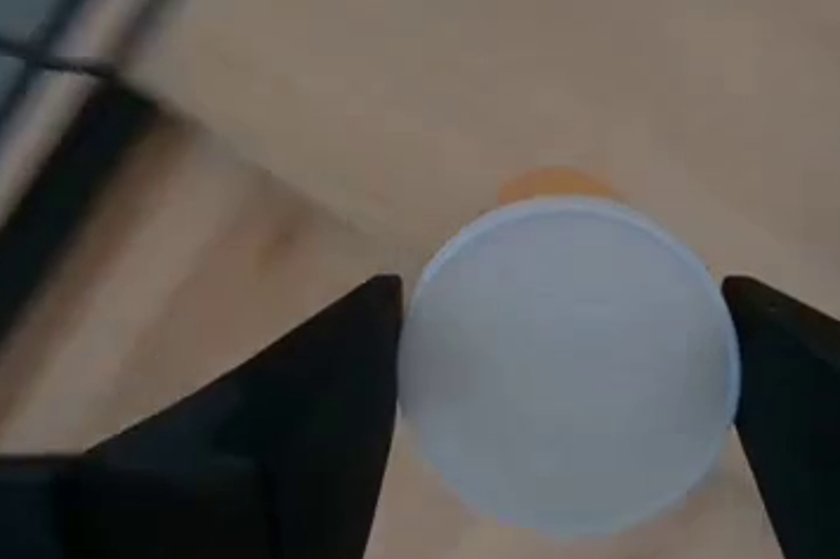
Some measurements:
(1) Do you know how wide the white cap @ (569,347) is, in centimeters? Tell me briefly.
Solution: I'd put it at 4.2 cm.
